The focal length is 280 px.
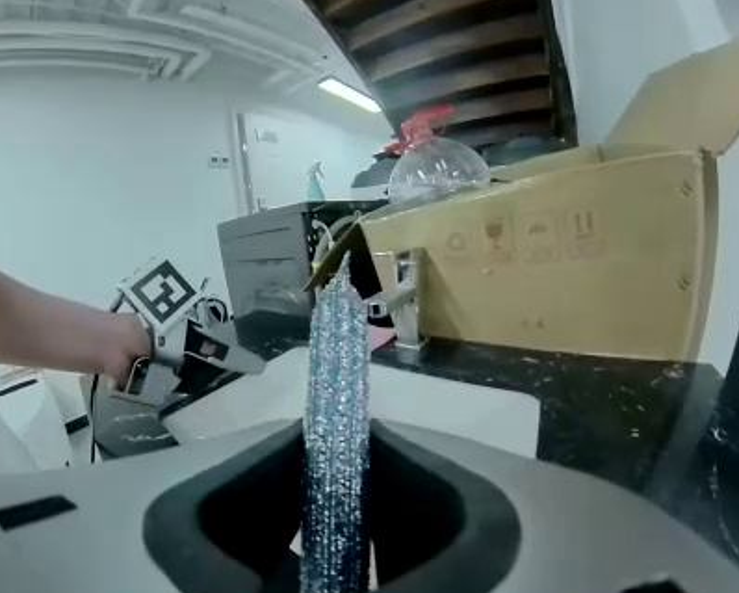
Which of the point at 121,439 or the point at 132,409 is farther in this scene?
the point at 132,409

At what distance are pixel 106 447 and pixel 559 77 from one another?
2.559 metres

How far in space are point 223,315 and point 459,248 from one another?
2104 millimetres

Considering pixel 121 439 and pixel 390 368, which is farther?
pixel 390 368

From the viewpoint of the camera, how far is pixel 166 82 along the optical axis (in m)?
1.599

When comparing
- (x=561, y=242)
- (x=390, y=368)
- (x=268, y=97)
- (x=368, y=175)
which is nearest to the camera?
(x=561, y=242)

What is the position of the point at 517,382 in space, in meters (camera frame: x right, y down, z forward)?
(0.205, 0.119, 0.363)

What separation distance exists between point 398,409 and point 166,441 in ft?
0.976

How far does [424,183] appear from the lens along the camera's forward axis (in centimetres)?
59.4

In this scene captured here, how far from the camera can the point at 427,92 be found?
68.37 inches

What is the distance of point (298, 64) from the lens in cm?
204.4

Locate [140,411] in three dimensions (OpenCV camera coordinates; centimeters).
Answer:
(-33.2, 17.5, 32.0)

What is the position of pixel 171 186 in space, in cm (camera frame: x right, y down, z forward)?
(-157.1, -87.4, 183.0)

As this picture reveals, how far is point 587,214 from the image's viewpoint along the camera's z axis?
1.020 ft

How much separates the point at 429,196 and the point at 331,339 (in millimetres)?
562

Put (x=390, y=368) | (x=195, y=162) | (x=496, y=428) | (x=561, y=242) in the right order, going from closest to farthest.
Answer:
(x=496, y=428) < (x=561, y=242) < (x=390, y=368) < (x=195, y=162)

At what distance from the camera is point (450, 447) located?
0.254 ft

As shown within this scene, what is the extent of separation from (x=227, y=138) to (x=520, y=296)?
2.754 m

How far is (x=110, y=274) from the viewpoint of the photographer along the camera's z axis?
1.508 metres

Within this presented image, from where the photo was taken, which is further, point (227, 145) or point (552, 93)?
point (227, 145)

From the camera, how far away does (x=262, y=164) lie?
2.516m

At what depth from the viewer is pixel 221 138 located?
2132mm

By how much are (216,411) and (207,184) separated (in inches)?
94.13
